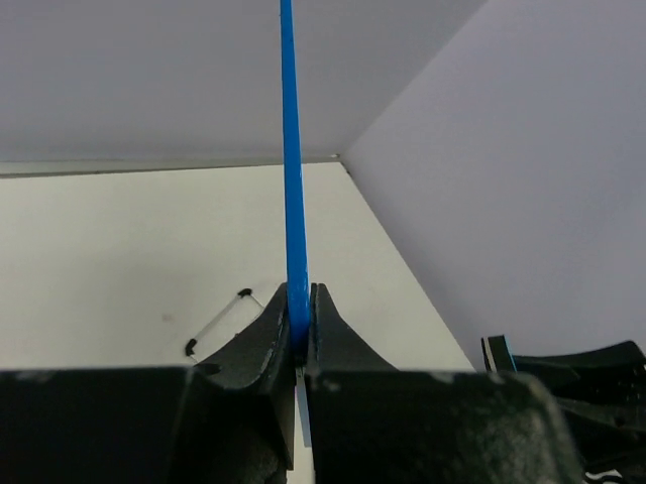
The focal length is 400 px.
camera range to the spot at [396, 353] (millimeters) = 809
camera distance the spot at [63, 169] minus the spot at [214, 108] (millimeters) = -91
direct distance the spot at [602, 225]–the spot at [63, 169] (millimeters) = 953
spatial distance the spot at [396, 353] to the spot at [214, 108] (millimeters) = 582
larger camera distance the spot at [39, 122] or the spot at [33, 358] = spot at [39, 122]
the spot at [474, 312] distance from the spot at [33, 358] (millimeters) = 872
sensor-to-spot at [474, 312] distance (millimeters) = 963
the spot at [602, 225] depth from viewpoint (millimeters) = 763
